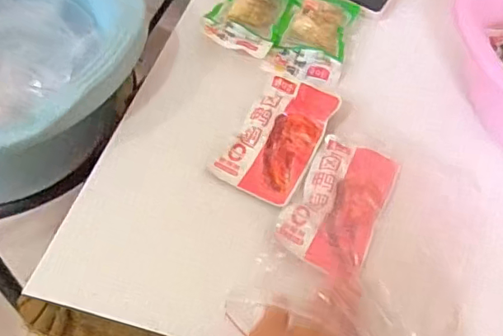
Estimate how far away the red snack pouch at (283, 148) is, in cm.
49.2
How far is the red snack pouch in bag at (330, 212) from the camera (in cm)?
45.6
